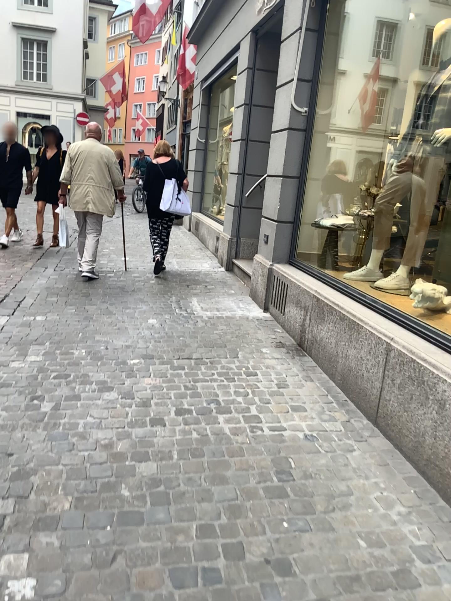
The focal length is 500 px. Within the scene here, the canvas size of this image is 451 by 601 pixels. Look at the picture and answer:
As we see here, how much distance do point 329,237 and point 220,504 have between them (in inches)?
130

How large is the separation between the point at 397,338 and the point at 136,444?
1.44 m

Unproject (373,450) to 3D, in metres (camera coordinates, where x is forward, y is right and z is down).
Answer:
(2.52, 0.75, 0.79)

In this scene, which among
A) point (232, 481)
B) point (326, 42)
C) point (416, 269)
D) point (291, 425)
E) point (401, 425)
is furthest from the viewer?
point (326, 42)

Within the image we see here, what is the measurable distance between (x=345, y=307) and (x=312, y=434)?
99 centimetres

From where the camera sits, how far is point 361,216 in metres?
4.74

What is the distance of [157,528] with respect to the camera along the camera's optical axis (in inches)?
74.2

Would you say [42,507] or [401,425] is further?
[401,425]

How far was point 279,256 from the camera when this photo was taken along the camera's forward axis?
477 centimetres

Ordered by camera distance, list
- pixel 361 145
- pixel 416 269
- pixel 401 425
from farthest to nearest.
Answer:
pixel 361 145 > pixel 416 269 > pixel 401 425

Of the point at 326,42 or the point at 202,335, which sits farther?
the point at 326,42

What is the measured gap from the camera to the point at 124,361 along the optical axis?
338cm

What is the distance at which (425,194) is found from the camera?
3.48 m

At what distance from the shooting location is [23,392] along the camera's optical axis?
286 centimetres

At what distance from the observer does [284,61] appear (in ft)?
14.5

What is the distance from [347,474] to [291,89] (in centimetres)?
333

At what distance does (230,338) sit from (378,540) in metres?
2.25

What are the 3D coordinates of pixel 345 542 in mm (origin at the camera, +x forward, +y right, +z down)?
(1880, 455, 937)

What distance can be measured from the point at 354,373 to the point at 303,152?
7.38 feet

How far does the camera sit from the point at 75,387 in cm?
294

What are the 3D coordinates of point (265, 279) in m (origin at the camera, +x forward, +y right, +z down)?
(4.82, 0.39, -0.14)

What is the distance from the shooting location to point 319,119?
14.7ft

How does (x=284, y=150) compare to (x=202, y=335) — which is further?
(x=284, y=150)
